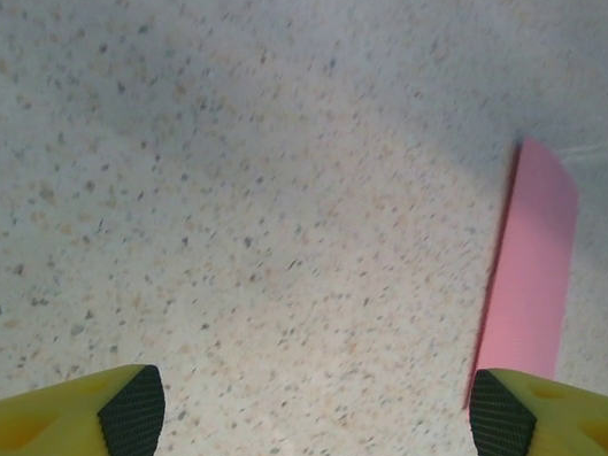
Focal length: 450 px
How far back from the lens is the paper at (528,269)? [cm] 31.2 cm.
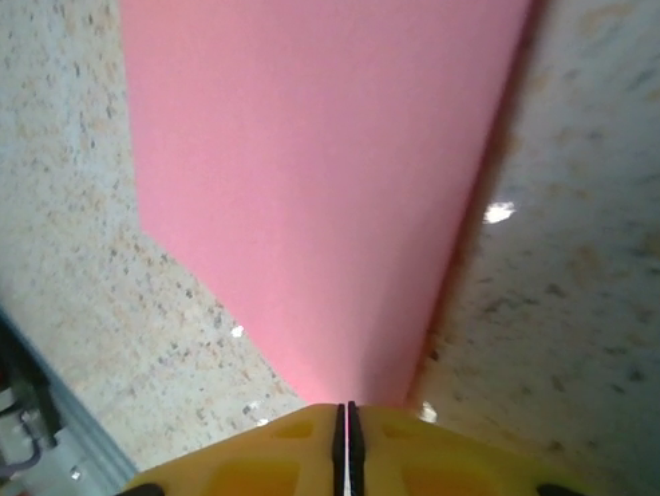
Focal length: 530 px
How far back from the lens is the paper at (324,149)? [cm] 8.8 cm.
